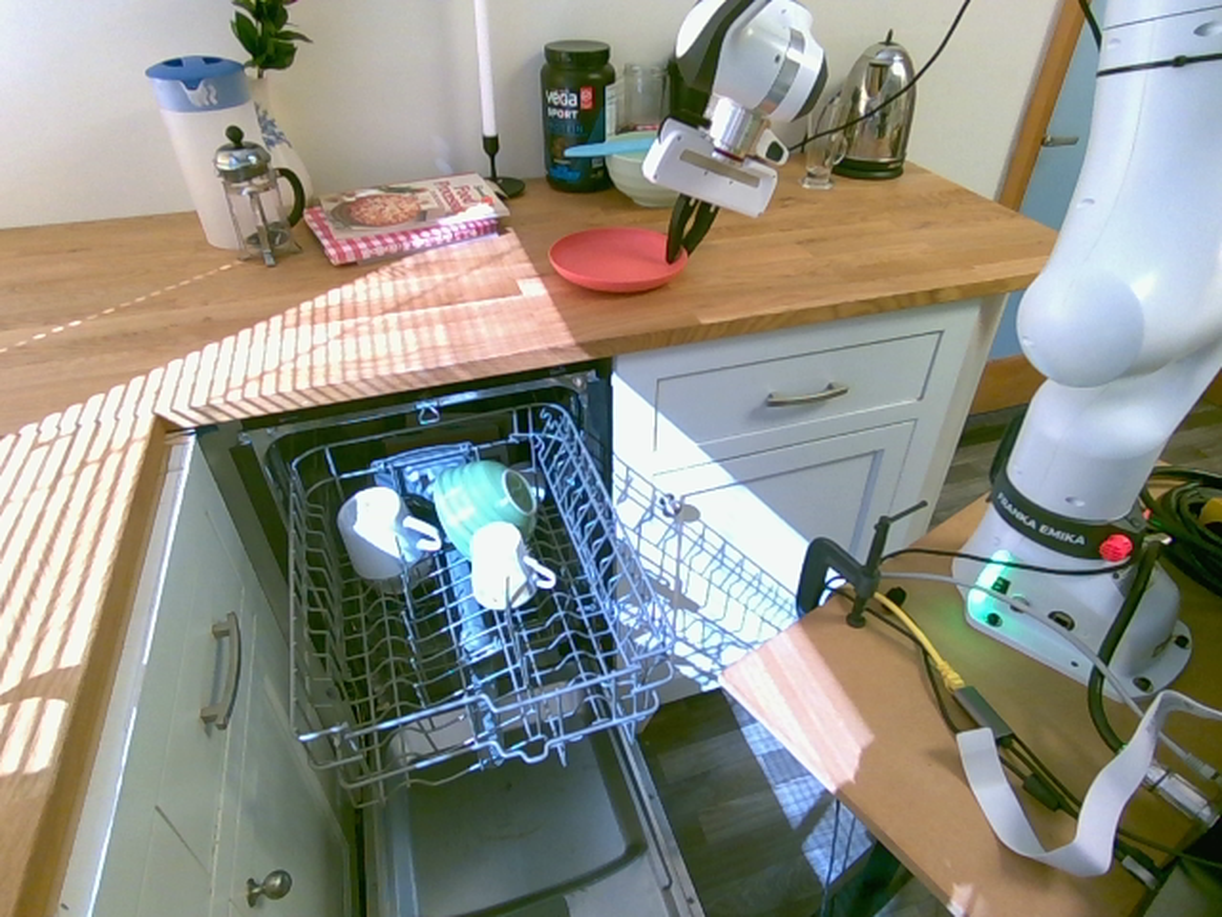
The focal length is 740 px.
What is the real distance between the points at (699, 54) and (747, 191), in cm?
24.6
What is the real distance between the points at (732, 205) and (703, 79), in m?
0.218
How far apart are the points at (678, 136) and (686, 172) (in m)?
0.049
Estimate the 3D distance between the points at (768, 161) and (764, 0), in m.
0.265
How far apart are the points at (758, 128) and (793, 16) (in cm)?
13.0
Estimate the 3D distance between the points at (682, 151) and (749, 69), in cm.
15.2
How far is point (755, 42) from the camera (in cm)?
82.0
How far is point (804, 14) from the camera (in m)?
0.887
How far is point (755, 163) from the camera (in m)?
1.001
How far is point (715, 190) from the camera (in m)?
1.013
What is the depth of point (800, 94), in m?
0.851
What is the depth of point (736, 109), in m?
0.940
